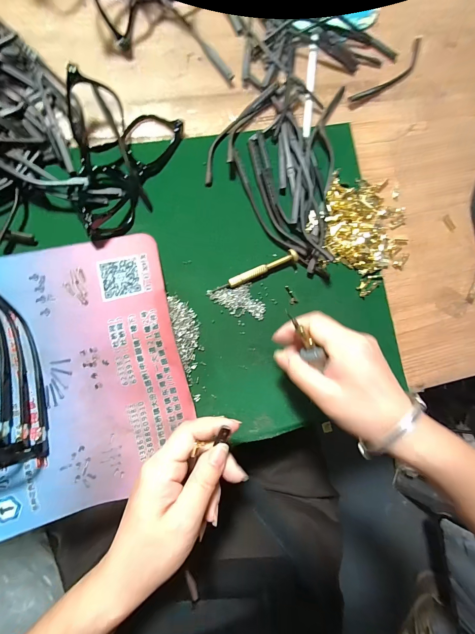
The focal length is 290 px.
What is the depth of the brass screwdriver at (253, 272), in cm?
29.4
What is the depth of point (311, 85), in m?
0.317
